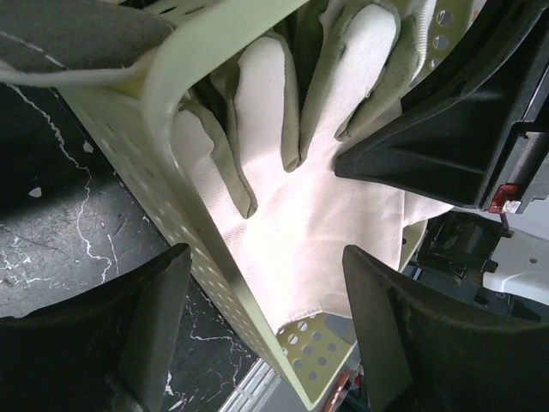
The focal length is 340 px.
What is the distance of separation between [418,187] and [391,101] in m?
0.051

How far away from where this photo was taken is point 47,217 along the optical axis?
0.457 feet

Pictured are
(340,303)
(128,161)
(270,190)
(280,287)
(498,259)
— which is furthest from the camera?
(498,259)

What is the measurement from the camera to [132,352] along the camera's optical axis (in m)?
0.086

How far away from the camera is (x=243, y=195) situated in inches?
6.77

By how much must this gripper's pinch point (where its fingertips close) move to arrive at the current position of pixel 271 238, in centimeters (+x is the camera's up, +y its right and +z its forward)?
(0.0, 0.3, 6.6)

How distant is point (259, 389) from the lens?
0.393 metres

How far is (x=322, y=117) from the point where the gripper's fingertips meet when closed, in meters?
0.075

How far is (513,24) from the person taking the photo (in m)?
0.128

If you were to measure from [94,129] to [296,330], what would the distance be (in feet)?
0.815

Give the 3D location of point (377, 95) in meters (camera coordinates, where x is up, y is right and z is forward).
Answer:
(0.059, 0.056, 0.173)

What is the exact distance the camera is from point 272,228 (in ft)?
0.696

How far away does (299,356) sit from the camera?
296 mm

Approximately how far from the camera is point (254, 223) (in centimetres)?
19.7

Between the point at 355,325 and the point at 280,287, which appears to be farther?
the point at 280,287

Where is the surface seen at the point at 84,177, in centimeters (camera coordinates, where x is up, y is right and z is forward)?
(1.4, -7.9, 14.5)

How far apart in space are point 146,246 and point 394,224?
15.5 cm

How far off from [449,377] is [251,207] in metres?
0.131

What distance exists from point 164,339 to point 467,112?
0.527 ft

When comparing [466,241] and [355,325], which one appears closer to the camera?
[355,325]

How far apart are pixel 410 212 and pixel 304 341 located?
156 mm

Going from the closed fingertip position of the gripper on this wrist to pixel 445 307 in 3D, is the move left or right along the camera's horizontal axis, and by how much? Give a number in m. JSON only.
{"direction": "right", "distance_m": 0.042}

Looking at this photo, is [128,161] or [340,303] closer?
[128,161]

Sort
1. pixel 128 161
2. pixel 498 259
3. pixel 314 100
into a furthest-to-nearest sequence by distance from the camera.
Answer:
pixel 498 259 → pixel 314 100 → pixel 128 161

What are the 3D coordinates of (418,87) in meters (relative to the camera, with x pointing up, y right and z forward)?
(0.066, 0.082, 0.181)

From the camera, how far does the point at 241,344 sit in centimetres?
31.5

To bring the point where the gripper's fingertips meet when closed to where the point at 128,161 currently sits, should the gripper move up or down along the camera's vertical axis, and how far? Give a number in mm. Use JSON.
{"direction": "up", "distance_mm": 35}
